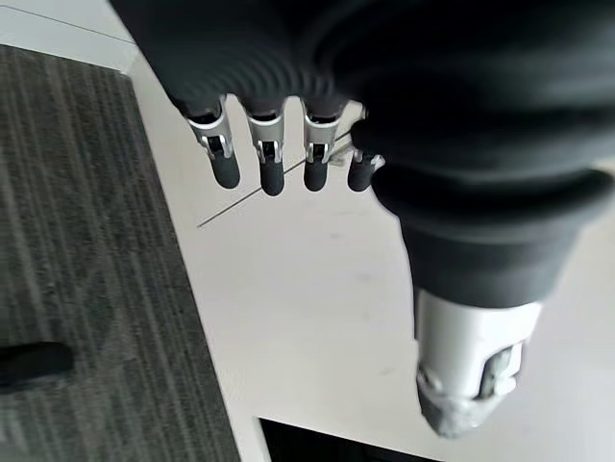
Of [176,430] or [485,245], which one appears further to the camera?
[176,430]

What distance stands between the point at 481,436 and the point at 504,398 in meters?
0.057

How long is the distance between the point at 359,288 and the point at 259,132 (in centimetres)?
28.7

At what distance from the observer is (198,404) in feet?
2.103

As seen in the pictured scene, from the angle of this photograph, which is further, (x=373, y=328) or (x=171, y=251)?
(x=171, y=251)

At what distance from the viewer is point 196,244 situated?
66.3 centimetres

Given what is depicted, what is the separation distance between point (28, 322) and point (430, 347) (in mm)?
646

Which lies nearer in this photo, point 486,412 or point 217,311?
point 486,412

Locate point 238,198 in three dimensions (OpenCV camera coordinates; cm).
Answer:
(-13.3, -9.1, 54.1)

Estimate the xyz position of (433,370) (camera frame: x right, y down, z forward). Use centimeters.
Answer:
(3.2, 3.1, 7.8)

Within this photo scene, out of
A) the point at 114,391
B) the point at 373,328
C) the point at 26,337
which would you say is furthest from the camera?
the point at 114,391

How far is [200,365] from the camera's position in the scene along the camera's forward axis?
66.4cm

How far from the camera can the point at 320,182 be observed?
0.594 ft

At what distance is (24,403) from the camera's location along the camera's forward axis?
0.460 m

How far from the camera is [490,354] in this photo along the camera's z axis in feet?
0.225

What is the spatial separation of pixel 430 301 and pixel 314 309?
397mm

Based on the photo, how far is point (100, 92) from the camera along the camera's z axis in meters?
0.650

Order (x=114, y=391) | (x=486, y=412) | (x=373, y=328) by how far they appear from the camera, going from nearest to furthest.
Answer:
(x=486, y=412) < (x=373, y=328) < (x=114, y=391)

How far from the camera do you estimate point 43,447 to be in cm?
46.3

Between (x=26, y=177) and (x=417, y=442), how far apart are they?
0.753 m

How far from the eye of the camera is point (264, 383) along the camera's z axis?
58.5 cm

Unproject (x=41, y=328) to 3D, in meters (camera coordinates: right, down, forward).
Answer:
(-0.447, 0.131, 0.497)

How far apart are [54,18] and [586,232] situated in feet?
2.842
